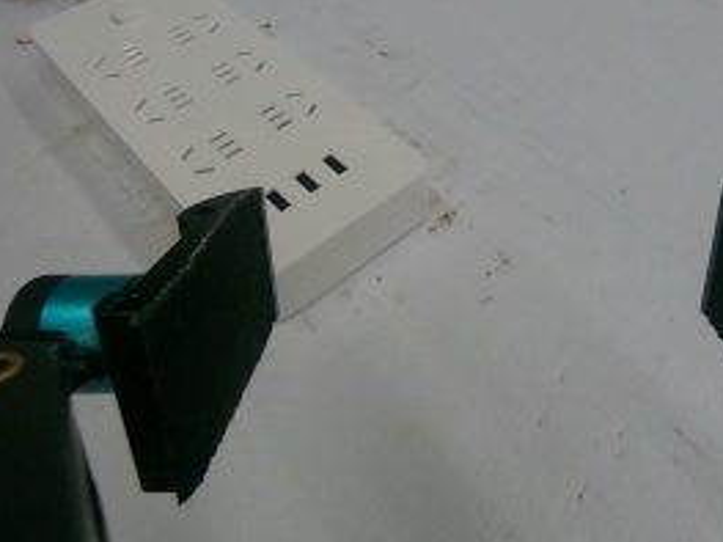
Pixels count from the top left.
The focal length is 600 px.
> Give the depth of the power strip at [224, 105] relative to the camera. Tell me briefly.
10.8 in, roughly.
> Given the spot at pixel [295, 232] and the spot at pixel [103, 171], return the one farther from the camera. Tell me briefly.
The spot at pixel [103, 171] is the more distant one.
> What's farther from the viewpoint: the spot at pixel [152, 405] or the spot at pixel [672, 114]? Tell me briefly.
It would be the spot at pixel [672, 114].
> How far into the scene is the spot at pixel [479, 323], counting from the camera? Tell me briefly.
Estimated at 9.1 in.
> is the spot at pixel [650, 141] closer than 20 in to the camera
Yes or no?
yes
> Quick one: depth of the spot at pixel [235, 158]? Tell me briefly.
Close to 10.0 in.
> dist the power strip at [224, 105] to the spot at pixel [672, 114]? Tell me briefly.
They're about 8.6 in apart.
